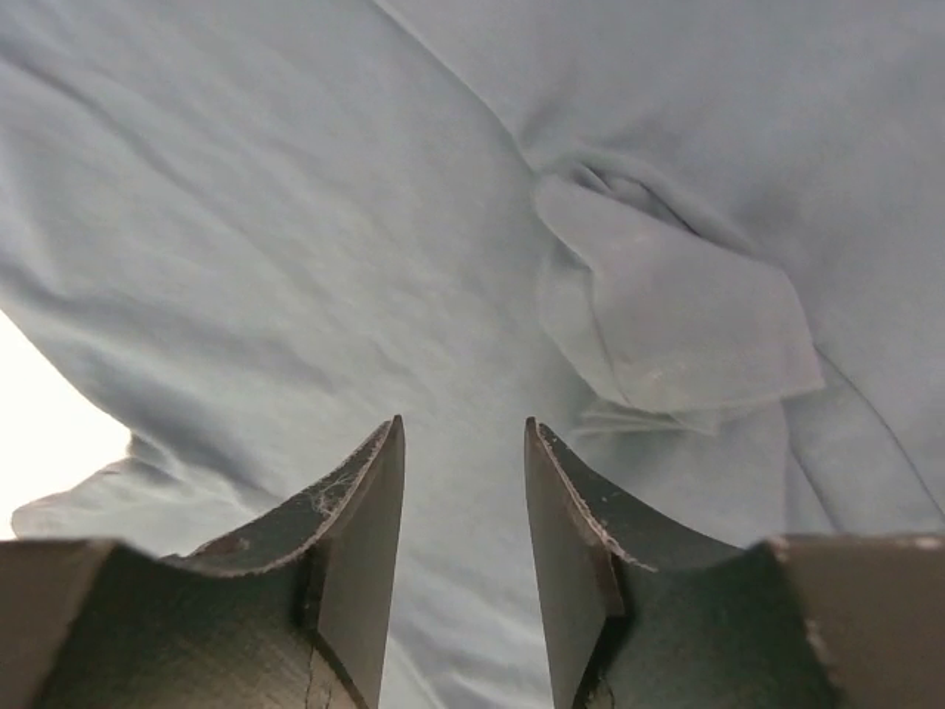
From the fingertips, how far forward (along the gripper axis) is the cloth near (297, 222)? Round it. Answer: That'd be 11 cm.
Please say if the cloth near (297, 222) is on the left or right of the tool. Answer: Left, no doubt.
